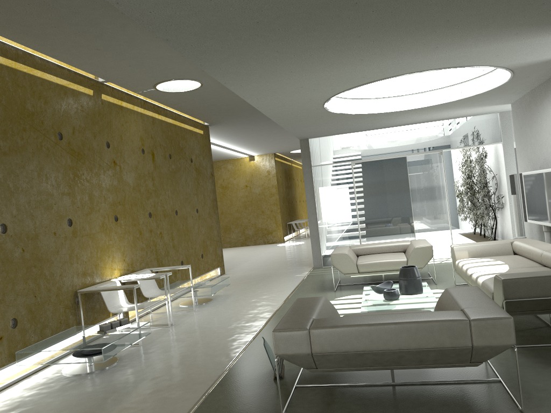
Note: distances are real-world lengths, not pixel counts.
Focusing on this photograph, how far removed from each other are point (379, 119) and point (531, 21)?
4.43 meters

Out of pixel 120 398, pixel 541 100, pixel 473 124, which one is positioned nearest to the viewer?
pixel 120 398

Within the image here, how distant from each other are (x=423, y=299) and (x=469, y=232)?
30.5ft

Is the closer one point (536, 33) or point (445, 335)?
point (445, 335)

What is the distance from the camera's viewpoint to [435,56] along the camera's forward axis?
15.7ft

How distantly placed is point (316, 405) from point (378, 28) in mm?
2885

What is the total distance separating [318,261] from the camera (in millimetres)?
9955

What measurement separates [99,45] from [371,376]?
168 inches

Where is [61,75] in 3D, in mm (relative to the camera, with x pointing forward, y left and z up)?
(5619, 2525, 1549)

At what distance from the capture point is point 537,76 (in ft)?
20.7

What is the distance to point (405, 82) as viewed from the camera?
7019 mm

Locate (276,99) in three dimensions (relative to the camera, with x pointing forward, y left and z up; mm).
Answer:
(5973, -10, 1337)

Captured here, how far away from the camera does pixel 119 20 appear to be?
453cm

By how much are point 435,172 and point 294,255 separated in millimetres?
4780

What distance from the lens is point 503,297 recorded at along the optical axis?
3.95 meters

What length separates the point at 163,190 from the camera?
8.01 m

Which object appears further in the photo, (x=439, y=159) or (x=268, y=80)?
(x=439, y=159)

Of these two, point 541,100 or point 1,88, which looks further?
point 541,100

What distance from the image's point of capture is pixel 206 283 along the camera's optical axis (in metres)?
7.35

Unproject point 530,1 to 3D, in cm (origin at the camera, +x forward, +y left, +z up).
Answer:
(359, -192, 154)

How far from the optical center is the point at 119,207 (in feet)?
21.6

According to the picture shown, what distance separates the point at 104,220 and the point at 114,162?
2.88 feet

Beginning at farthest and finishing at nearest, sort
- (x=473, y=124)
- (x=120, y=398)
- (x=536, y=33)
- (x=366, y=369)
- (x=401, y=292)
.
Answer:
(x=473, y=124)
(x=401, y=292)
(x=536, y=33)
(x=120, y=398)
(x=366, y=369)
